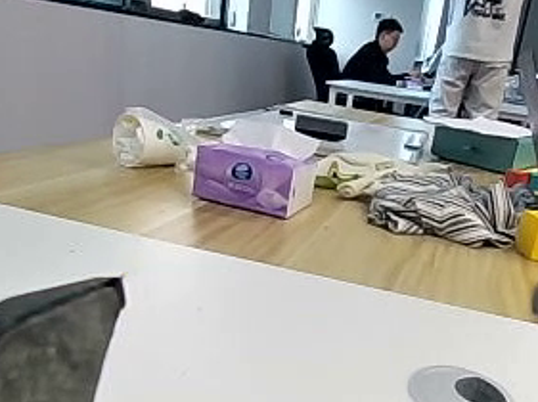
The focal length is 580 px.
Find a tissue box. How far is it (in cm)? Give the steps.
Location: (261, 180)
Opposite edges: (196, 168), (312, 191)
Apparent span = sqrt((312 - 196)^2 + (191 - 168)^2) = 118 px
Physical span: about 13.3 cm
Depth = focal length * physical span / apparent span = 580 * 13.3 / 118 = 65.4 cm
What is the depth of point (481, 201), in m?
0.676
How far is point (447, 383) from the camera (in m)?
0.315
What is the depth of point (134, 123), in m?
0.756
